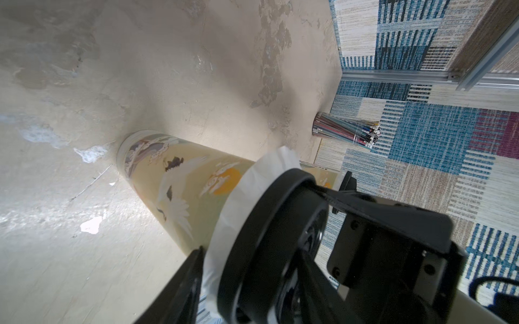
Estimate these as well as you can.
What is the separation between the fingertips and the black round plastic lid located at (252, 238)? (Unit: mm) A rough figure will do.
28
